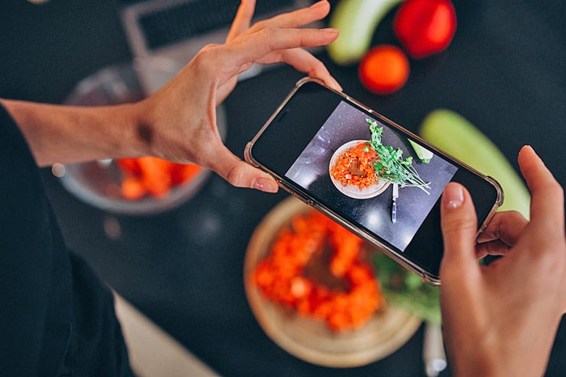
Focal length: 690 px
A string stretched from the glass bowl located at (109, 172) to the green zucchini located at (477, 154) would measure 50 cm.
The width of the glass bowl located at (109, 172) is 25 cm.
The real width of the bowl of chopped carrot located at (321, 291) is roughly 23 cm.
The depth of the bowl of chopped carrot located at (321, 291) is 90 cm.
